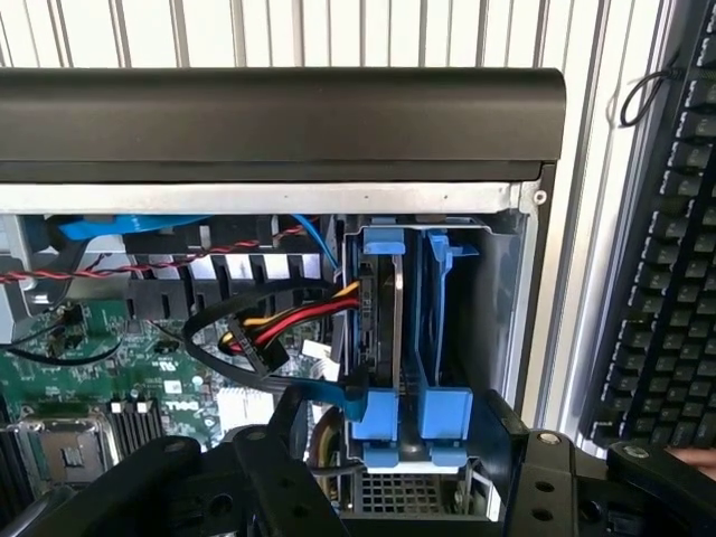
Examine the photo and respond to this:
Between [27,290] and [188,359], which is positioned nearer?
[27,290]

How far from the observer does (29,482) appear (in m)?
0.388

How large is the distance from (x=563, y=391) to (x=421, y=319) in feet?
0.728

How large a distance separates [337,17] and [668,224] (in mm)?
267

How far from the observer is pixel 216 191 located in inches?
6.16

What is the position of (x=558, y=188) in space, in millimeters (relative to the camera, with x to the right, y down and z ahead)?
(152, -64, 330)

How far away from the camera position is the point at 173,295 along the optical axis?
0.251 metres

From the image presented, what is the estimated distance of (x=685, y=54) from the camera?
11.25 inches

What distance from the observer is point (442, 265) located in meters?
0.201

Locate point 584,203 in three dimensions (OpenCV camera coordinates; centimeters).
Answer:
(17.4, -5.4, 33.5)

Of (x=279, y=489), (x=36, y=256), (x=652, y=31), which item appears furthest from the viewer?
(x=652, y=31)

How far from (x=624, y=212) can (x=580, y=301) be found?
78 millimetres

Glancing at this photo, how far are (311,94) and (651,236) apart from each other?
0.934ft

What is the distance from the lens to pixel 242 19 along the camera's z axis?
0.294m

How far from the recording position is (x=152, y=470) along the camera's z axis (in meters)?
0.083

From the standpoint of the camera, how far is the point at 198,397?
0.362m

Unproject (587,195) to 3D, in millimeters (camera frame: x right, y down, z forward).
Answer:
(175, -59, 333)

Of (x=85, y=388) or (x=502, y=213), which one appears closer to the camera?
(x=502, y=213)

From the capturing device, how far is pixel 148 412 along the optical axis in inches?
14.24

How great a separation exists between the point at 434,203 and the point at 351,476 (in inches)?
8.20

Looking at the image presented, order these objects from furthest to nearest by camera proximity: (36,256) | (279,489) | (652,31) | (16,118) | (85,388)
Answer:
(85,388), (652,31), (36,256), (16,118), (279,489)

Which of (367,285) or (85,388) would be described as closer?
(367,285)

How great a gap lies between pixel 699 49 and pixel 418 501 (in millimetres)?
333
